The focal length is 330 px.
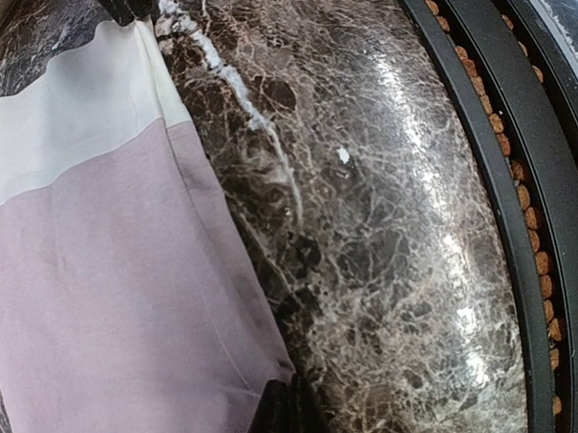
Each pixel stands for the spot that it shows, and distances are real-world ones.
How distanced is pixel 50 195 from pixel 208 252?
0.088m

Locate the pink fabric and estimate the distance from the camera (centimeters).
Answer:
(108, 303), 10.9 centimeters

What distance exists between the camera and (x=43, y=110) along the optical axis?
0.437 ft

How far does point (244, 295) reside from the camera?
103 millimetres

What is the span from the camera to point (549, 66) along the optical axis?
88 mm

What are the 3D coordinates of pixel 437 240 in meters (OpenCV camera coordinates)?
(0.045, 0.007, 0.093)

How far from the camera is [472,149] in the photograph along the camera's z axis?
0.308ft

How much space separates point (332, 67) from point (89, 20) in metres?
0.147

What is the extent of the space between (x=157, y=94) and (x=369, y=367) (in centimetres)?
12.6

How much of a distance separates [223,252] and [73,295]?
0.072 meters

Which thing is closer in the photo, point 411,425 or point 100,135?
point 411,425

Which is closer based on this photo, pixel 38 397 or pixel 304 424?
pixel 304 424

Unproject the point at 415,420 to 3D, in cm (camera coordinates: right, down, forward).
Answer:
(4.2, 6.6, 8.7)

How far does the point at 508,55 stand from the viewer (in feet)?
0.306

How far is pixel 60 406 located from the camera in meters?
0.107

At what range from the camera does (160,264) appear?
10.8cm

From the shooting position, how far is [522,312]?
0.085 meters

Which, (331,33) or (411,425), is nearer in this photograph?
(411,425)
